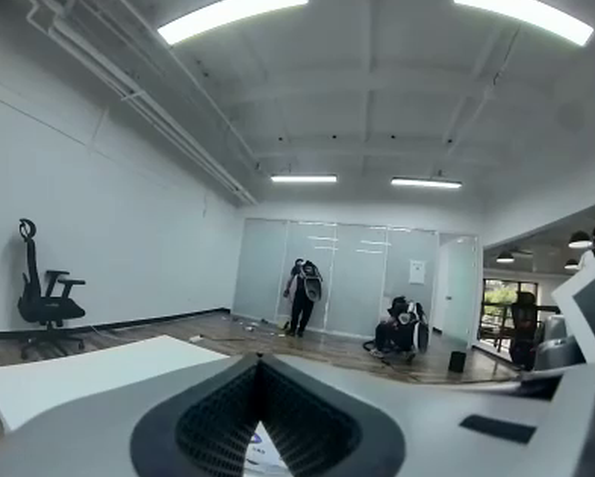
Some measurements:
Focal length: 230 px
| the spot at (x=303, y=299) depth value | 3.9 meters. |
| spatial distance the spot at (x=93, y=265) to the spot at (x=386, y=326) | 4.3 meters. |
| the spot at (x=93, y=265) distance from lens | 1.9 meters. |
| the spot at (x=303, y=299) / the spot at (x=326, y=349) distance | 1.0 meters. |
